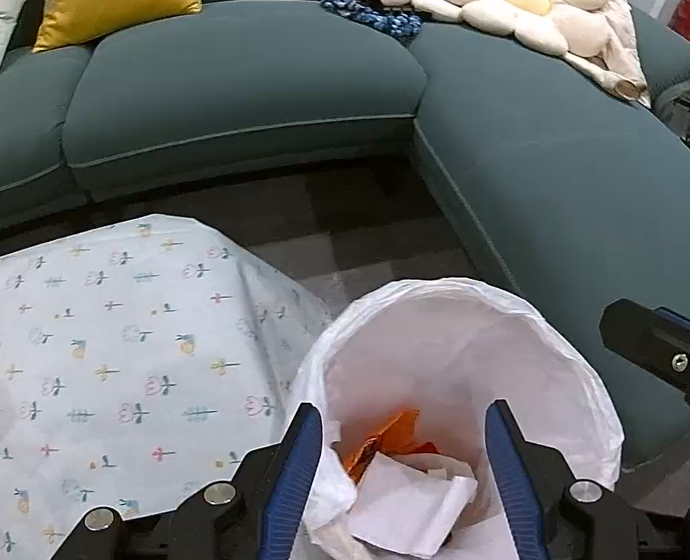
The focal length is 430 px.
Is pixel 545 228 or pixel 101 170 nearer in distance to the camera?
pixel 545 228

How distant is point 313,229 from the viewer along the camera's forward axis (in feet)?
3.312

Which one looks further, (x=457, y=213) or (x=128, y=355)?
(x=457, y=213)

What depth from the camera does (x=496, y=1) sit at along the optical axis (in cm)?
94.6

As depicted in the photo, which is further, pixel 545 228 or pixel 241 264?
pixel 545 228

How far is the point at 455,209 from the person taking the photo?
28.23 inches

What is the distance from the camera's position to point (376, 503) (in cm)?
37.5

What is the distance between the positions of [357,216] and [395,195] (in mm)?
132

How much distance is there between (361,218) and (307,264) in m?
0.200

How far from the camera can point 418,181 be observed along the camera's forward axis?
3.786 ft

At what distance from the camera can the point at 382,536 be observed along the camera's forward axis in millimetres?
351

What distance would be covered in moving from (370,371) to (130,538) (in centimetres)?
33.1

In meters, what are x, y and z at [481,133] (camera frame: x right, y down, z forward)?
(0.224, -0.251, 0.669)

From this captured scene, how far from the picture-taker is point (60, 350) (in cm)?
29.6

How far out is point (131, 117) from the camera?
2.072ft

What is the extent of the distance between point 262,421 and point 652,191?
72.9 centimetres

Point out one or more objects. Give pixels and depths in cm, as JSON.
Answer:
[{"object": "flower-print cloth", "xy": [122, 348], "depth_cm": 30.5}, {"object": "teal corner sofa", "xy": [470, 140], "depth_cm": 67.8}, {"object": "white bag", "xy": [567, 362], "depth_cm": 31.8}, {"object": "white tissue", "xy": [407, 508], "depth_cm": 37.2}]

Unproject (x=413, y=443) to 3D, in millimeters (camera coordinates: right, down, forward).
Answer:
(76, 190, 468)
